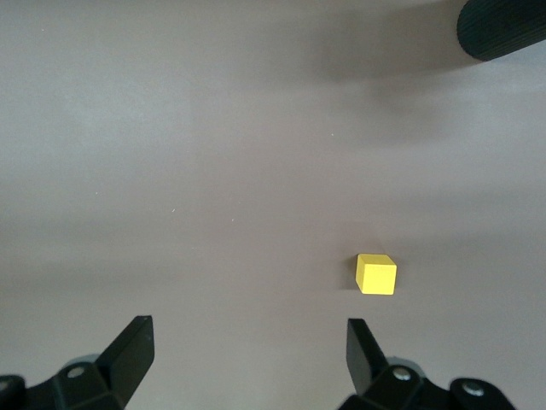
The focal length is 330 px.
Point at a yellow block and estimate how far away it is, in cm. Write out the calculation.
Position in the image: (376, 269)
Endpoints: (374, 294), (377, 255)
Span in pixels = sqrt((377 - 374)^2 + (294 - 255)^2) = 39 px
Actual span: about 6.2 cm
Distance = focal length * actual span / span in pixels = 330 * 6.2 / 39 = 52.5 cm
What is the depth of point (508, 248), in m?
0.541
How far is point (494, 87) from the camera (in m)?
0.491
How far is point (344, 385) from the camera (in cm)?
60.4
